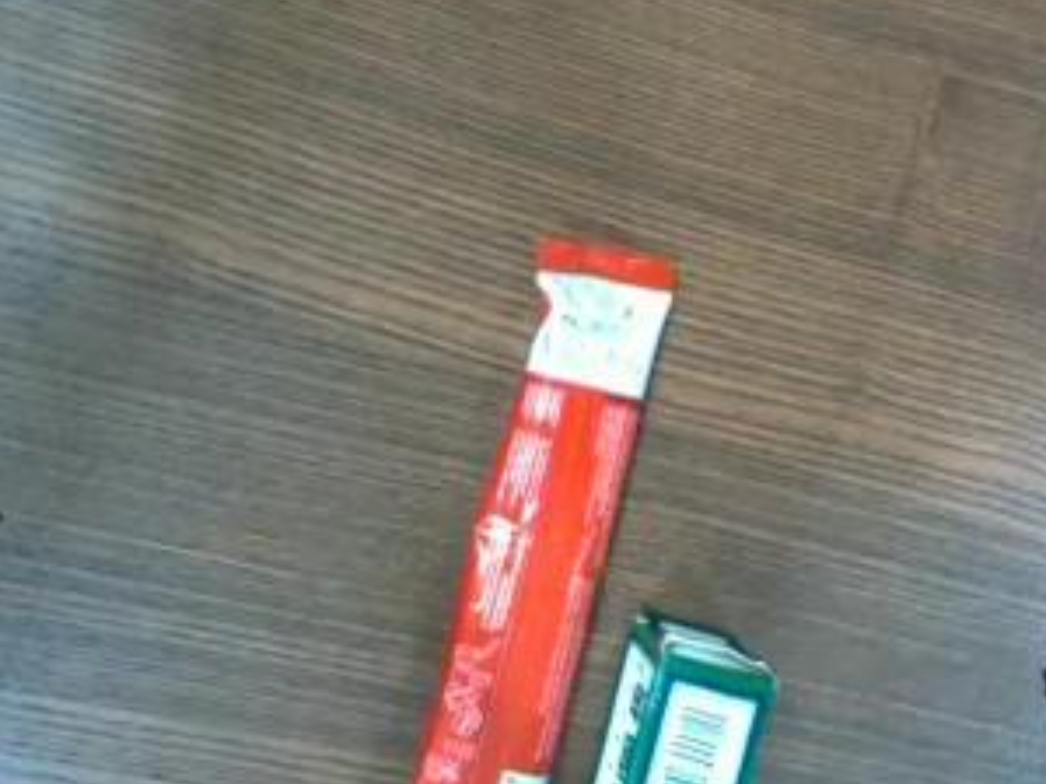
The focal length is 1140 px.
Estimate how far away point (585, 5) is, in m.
0.268
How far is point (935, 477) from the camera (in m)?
0.270
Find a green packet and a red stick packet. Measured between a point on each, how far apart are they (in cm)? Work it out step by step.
Green packet: pixel (694, 687), depth: about 22.4 cm
Red stick packet: pixel (610, 292), depth: about 25.3 cm
Difference across the image: about 7.8 cm
Depth difference = 25.3 - 22.4 = 2.9 cm
Total distance = sqrt(difference across the image^2 + depth difference^2) = sqrt(7.8^2 + 2.9^2) = 8.3 cm
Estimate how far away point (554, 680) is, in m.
0.244
